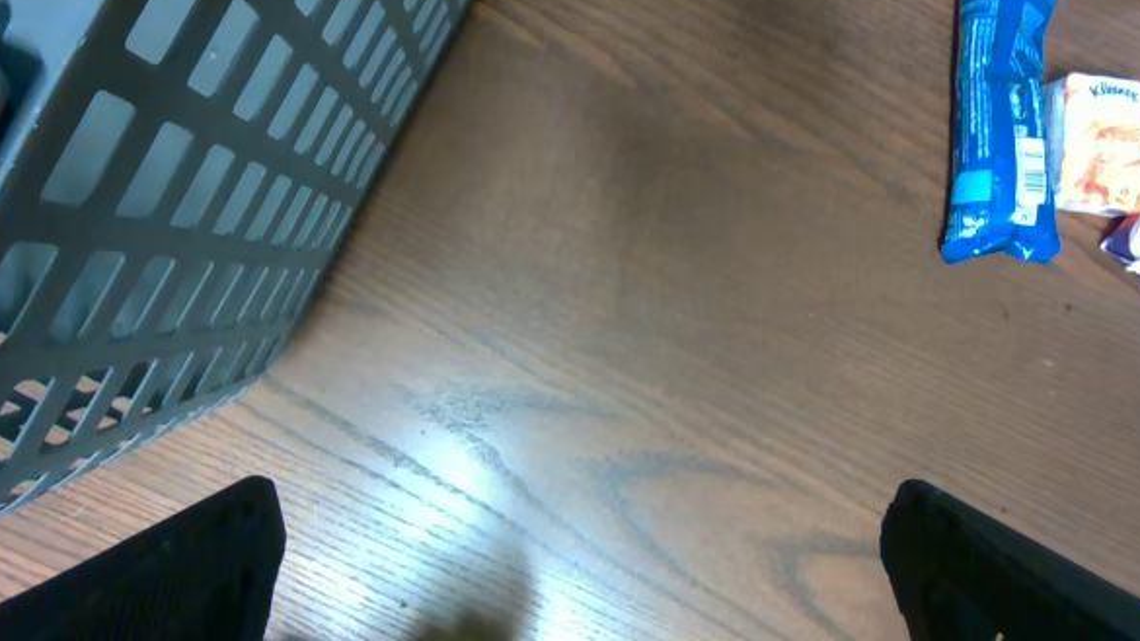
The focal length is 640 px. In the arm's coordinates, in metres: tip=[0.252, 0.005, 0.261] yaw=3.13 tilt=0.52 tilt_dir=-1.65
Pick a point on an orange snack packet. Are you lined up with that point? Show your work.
Orange snack packet: at (1102, 108)
Where the gripper would land: (560, 381)
Gap right in the picture ~ 0.303 m
Gap up in the picture ~ 0.156 m
Picture right, in the arm's axes = (cos(yaw), sin(yaw)) = (cos(3.13), sin(3.13)) = (-1.000, 0.012)
Picture up, in the arm's axes = (-sin(yaw), cos(yaw)) = (-0.012, -1.000)
Move = gap right * picture right + gap up * picture up = 0.303 * (-1.000, 0.012) + 0.156 * (-0.012, -1.000) = (-0.305, -0.152) m
New position = tip + move = (0.252, 0.005) + (-0.305, -0.152) = (-0.053, -0.147) m
Length of the move = sqrt((-0.305)**2 + (-0.152)**2) = 0.341 m
Lined up (within 0.02 m)? 0.341 >= 0.02, so no
